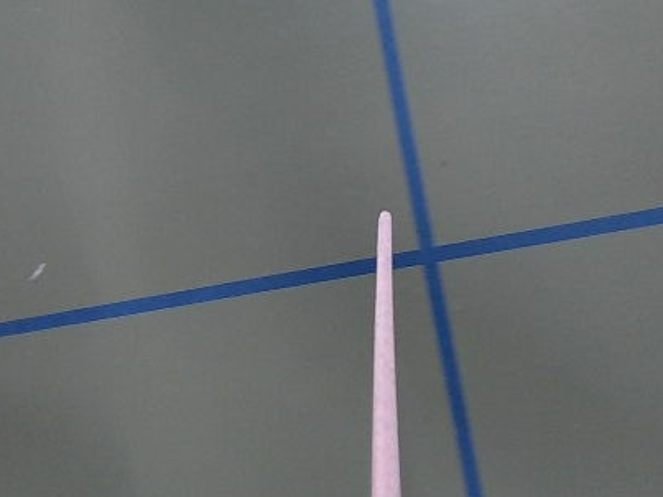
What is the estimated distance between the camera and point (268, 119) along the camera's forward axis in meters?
0.51

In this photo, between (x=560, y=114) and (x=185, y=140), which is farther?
(x=185, y=140)

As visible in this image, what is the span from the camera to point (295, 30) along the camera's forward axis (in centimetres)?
49.9

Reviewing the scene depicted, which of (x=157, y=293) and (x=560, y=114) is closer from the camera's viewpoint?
(x=560, y=114)

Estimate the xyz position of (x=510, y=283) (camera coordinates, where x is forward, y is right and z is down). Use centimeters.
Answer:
(48.3, 11.3, 2.2)

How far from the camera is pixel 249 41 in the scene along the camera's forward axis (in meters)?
0.51

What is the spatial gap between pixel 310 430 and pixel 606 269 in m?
0.22

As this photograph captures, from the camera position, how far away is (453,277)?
0.49 metres

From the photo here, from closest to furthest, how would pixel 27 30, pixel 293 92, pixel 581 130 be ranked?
pixel 581 130 < pixel 293 92 < pixel 27 30

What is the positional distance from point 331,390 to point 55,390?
0.20 metres

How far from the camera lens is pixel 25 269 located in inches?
21.54

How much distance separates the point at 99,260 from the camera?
1.758 ft

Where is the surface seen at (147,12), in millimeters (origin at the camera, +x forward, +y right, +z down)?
(518, -128, -164)

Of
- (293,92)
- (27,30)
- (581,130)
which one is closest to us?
(581,130)

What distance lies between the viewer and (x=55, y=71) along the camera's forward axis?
21.04 inches

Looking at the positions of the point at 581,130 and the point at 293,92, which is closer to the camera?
the point at 581,130

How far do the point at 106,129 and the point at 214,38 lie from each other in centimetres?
10.0

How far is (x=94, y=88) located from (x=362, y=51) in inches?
7.54

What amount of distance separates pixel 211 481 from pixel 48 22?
342mm

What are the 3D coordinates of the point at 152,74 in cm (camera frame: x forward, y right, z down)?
(52.0, -12.4, -12.0)

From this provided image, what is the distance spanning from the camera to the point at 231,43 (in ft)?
1.67

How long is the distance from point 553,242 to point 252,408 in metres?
0.23

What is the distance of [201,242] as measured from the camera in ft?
1.71
